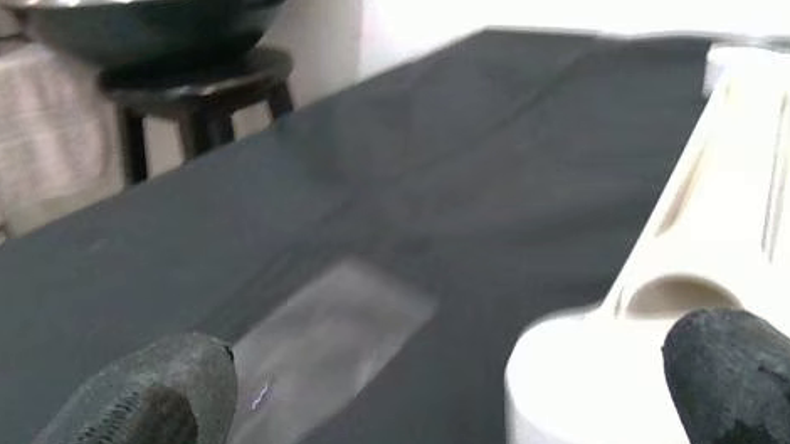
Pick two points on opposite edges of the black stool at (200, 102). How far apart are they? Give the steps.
True size ≈ 24.0 cm
Endpoints: (119, 127), (288, 77)
Apparent size = √((288 − 119)² + (127 − 77)²) = 176 px
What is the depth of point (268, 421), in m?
0.241
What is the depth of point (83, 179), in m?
1.003
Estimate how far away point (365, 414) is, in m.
0.240
